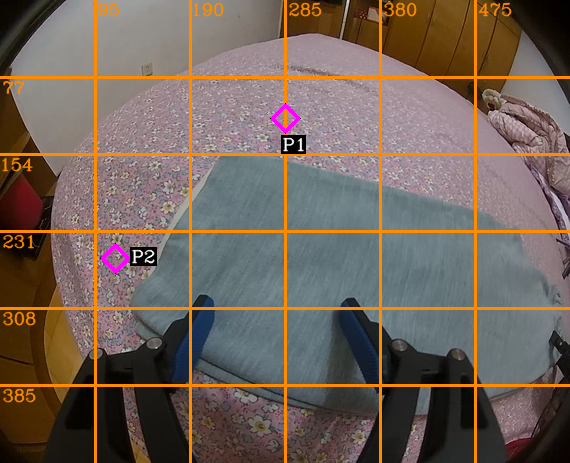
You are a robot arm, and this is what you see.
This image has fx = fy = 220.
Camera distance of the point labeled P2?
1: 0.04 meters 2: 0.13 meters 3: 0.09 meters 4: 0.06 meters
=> 2
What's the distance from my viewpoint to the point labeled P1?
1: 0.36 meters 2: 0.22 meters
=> 2
